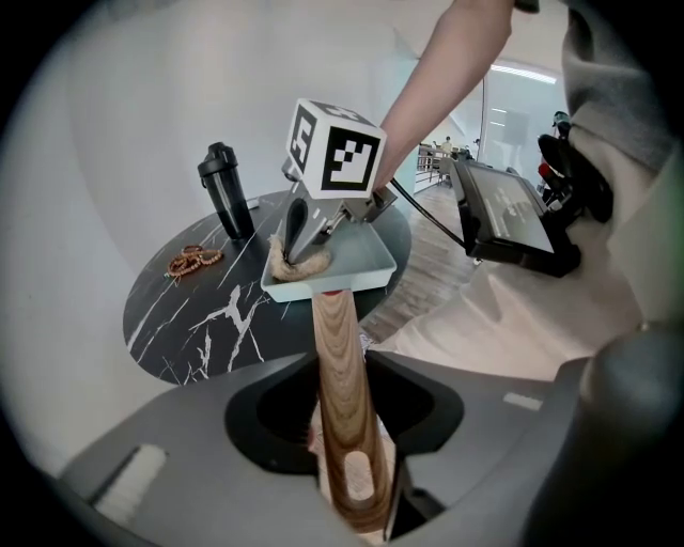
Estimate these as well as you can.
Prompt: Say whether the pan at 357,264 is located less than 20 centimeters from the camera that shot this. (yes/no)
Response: No.

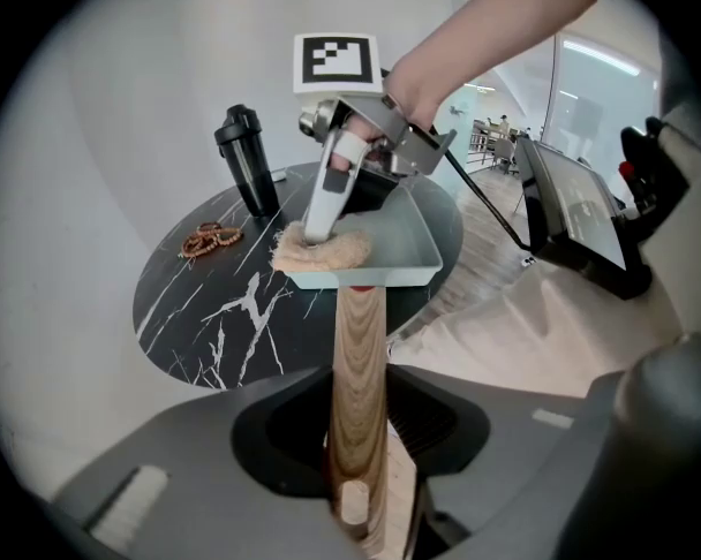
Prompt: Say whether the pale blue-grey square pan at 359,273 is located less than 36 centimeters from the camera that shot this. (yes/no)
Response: Yes.

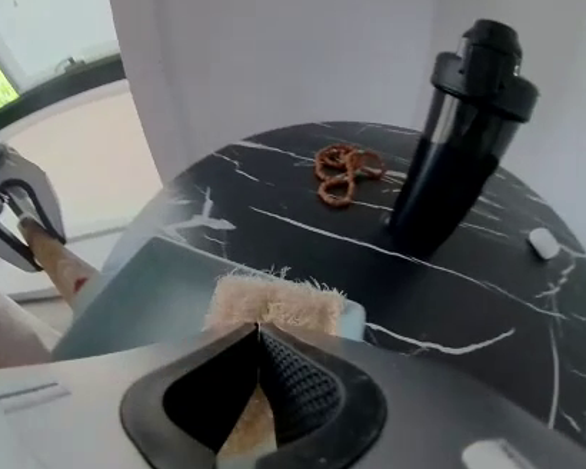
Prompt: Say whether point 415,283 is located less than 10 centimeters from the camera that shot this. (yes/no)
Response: No.

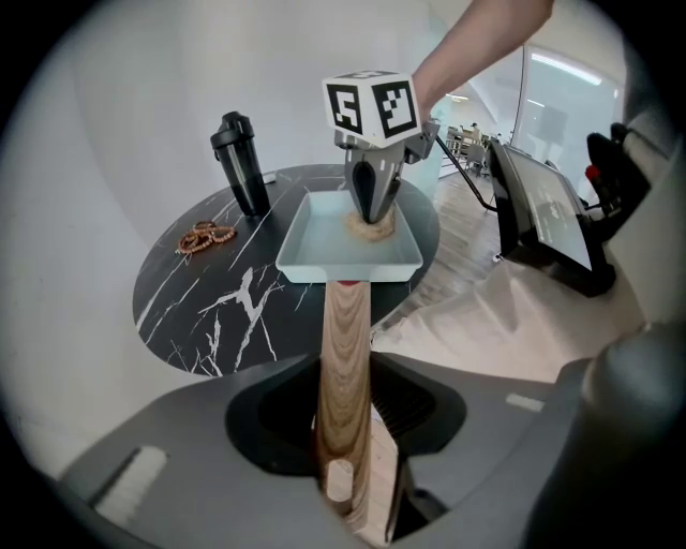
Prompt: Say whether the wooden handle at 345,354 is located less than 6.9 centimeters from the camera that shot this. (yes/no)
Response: No.

